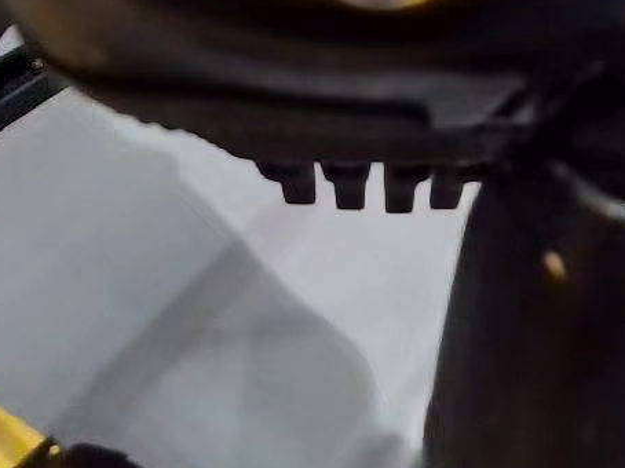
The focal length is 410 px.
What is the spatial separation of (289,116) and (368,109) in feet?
0.035

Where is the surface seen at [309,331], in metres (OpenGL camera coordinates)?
(-0.006, -0.202, -0.862)

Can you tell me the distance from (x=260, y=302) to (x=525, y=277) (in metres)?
0.812

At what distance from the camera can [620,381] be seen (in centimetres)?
3.5

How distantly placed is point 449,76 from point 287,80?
0.019 meters

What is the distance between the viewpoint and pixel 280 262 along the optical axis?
2.778ft

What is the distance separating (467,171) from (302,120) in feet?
0.125

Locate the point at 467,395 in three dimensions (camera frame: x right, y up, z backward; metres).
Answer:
(0.019, -0.020, -0.049)

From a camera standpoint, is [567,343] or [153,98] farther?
[153,98]

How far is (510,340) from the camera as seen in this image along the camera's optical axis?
44 millimetres

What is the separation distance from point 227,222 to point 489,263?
78.9 cm

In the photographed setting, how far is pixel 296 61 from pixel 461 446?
51 mm

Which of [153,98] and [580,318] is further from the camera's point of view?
[153,98]

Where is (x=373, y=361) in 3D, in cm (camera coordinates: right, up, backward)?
(13.6, -28.4, -90.2)

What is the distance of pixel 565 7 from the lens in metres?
0.042

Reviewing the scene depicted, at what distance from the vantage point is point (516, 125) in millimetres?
52

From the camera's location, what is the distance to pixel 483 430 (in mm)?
46

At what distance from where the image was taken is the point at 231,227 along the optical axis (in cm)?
82.0

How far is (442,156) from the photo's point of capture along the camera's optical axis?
62mm

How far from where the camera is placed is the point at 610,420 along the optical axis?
1.41 inches

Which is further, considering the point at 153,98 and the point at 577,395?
the point at 153,98
